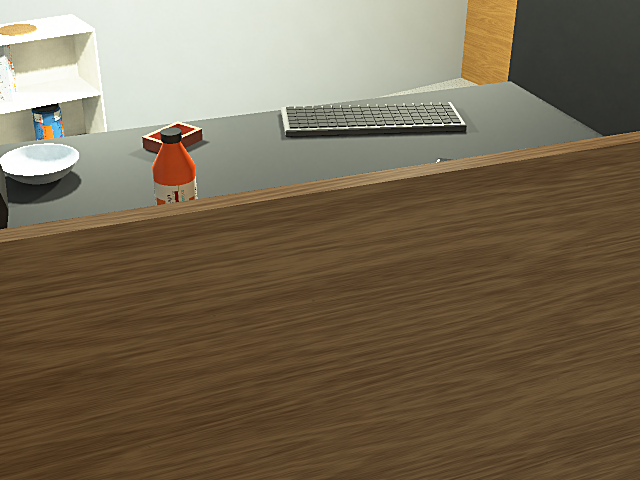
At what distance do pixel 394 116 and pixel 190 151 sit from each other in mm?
416

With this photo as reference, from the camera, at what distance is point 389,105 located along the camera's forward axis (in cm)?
177.7

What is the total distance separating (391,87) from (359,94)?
20.6cm

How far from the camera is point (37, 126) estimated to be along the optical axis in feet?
7.841

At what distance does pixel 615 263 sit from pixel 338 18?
11.321ft

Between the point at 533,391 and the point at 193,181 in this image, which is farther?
the point at 193,181

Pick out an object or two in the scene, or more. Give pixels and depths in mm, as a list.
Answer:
- keyboard (371, 119): 1708 mm

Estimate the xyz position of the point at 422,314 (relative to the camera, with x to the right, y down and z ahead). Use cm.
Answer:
(9.2, 6.7, 77.0)

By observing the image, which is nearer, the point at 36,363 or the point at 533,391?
the point at 36,363

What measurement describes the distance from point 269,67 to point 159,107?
1.863 ft

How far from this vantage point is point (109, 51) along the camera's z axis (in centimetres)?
352.4

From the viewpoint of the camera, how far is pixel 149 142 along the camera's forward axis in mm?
1600

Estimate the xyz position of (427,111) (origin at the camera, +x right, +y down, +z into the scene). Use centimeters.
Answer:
(21.9, -26.1, 175.1)

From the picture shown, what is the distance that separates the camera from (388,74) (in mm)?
4421

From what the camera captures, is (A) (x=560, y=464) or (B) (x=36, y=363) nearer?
(B) (x=36, y=363)

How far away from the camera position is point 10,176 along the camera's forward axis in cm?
144.9

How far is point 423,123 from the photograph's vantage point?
1699 millimetres

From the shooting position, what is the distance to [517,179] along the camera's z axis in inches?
28.96
